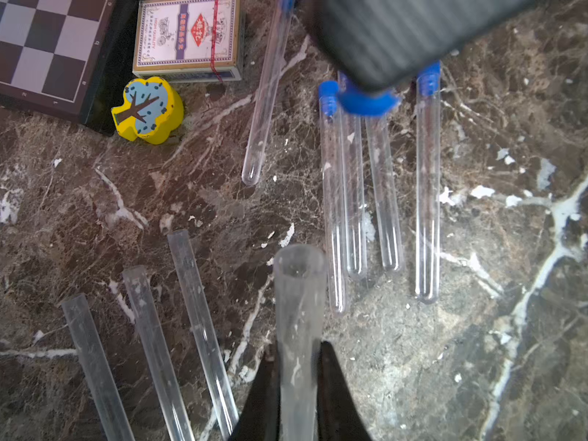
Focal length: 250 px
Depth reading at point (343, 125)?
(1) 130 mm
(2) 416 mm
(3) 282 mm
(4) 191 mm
(4) 191 mm
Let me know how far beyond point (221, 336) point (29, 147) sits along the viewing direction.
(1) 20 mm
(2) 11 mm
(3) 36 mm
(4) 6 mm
(3) 36 mm
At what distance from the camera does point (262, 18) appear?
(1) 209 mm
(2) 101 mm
(1) 209 mm
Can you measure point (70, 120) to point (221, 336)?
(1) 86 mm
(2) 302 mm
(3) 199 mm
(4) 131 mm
(3) 199 mm
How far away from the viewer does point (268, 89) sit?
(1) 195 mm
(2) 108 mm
(1) 195 mm
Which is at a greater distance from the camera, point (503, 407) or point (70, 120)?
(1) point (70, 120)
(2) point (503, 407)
(1) point (70, 120)
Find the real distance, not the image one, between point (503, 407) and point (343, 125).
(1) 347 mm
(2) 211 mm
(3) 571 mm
(2) 211 mm
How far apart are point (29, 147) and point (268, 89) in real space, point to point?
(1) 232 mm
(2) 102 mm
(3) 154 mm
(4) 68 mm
(1) 232 mm
